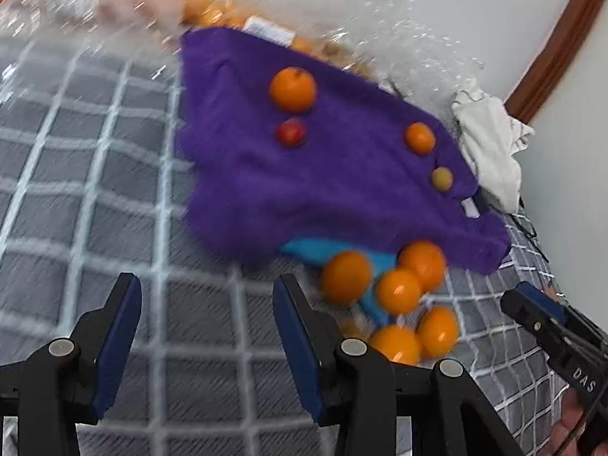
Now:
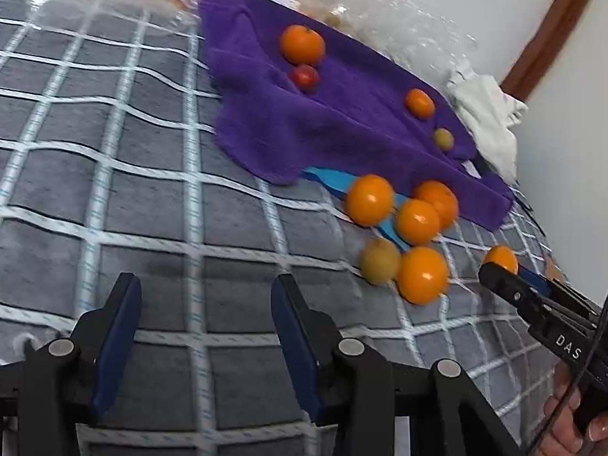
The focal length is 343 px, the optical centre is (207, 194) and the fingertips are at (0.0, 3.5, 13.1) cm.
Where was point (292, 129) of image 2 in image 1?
[262, 217]
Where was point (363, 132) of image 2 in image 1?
[342, 208]
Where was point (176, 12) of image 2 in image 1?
[160, 58]
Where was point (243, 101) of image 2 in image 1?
[216, 182]
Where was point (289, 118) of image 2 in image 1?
[259, 208]
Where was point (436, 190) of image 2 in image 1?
[422, 251]
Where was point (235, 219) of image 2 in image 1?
[199, 318]
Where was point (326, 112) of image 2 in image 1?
[301, 194]
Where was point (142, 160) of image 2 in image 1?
[112, 252]
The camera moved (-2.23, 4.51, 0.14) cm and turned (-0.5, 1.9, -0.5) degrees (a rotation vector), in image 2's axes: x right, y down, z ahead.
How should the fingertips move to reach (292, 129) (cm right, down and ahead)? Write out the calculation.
Same point in image 1: (262, 217)
Lens distortion: small
With the camera's turn undone = (262, 217) rotated by (0.5, -1.9, 0.5) degrees = (250, 214)
Parallax in y = 214 - 129 = 85 px
Pixels from centre = 214 - 194 = 20 px
Depth = (focal length * move down - pixels from centre * move ahead) / parallax = (343 * 4.51 - 20 * 0.14) / 85 = (1546.93 - 2.8) / 85 = 1544.13 / 85 = 18.2 cm
Right of the camera ≈ 4.7 cm
Down from the camera ≈ -3.6 cm
Offset = (right, down, depth) - fingertips = (4.7, -3.6, 18.2) - (0.0, 3.5, 13.1) = (4.7, -7.1, 5.1) cm
Between the fingers? no
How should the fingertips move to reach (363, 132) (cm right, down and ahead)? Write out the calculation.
Same point in image 1: (342, 208)
Lens distortion: too large to triangulate
Depth by eye ≈ 19.6 cm
Right of the camera ≈ 9.8 cm
Down from the camera ≈ -3.9 cm
Offset = (right, down, depth) - fingertips = (9.8, -3.9, 19.6) - (0.0, 3.5, 13.1) = (9.8, -7.4, 6.5) cm
Between the fingers? no
